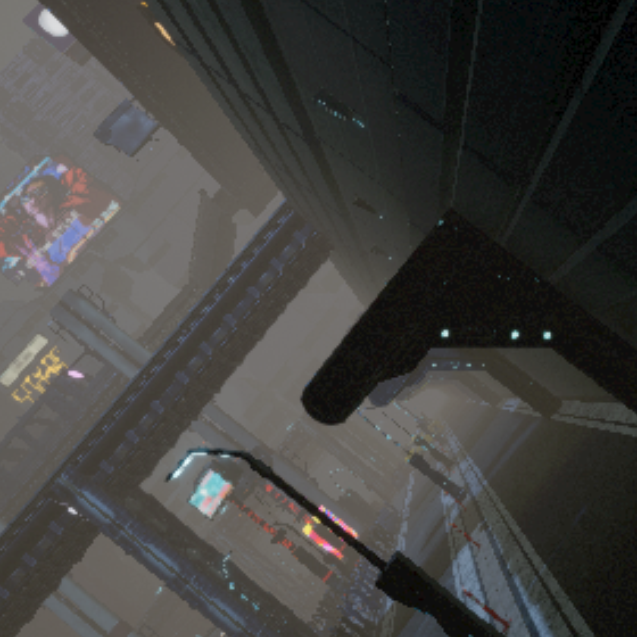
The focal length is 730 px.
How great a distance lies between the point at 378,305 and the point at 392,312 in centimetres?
22

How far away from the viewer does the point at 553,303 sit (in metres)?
10.2

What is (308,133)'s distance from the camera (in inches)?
546

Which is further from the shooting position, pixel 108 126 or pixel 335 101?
pixel 108 126

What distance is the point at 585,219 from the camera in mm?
7040

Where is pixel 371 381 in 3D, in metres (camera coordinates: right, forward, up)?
(0.80, 10.48, -0.87)

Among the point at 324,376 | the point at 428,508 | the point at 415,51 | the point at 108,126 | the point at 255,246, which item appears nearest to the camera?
the point at 415,51

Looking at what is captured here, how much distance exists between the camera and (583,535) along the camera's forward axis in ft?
38.7

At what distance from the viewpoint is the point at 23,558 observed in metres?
28.4

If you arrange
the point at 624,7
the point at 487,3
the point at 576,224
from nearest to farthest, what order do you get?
the point at 624,7 → the point at 487,3 → the point at 576,224

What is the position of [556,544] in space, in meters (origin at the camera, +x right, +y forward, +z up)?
(4.32, 12.86, -4.09)

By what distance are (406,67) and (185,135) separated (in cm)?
3867

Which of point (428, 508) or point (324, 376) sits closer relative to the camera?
point (324, 376)

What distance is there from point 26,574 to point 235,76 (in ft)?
71.1

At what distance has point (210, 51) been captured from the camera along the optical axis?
1330cm

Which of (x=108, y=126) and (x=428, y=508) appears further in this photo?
(x=108, y=126)

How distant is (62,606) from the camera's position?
171 ft

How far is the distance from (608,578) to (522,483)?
9747 mm

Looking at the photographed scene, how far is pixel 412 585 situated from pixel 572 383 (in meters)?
10.4

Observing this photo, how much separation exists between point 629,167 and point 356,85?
498 centimetres

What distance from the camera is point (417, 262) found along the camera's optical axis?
10572 mm

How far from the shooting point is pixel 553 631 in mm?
10293

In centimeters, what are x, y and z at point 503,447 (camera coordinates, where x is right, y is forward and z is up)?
(697, 2671, -478)
